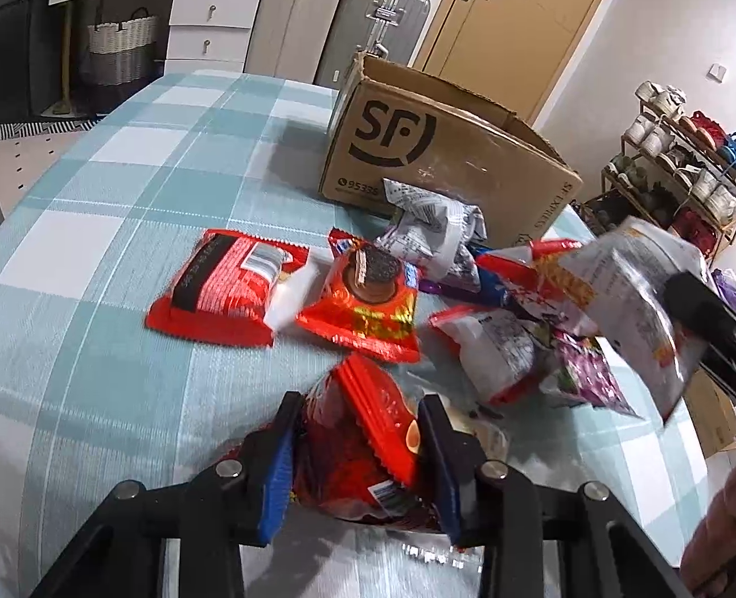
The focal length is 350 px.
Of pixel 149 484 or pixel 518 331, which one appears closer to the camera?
pixel 149 484

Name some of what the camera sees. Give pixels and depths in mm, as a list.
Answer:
- red snack bag [366,456]: 89 mm
- white noodle-snack bag [628,297]: 136 mm

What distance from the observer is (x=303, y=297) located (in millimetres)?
224

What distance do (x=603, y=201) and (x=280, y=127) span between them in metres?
1.960

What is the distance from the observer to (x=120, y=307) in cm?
17.1

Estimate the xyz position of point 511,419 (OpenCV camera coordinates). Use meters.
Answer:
(0.096, 0.079, 0.210)

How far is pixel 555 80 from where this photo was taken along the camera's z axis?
2105mm

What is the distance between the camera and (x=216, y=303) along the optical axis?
0.166 m

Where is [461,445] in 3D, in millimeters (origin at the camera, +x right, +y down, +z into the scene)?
(24, 38, 83)

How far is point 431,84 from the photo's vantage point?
36.2cm

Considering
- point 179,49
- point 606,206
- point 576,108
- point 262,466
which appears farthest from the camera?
point 576,108

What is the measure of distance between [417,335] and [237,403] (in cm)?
12.5

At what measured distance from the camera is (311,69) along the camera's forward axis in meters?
1.373

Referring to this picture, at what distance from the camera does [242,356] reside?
0.182 metres

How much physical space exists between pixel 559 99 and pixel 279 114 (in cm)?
284.6

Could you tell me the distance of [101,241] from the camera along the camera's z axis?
195 millimetres

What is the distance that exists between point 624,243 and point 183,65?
5.978ft

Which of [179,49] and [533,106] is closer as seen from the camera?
[179,49]
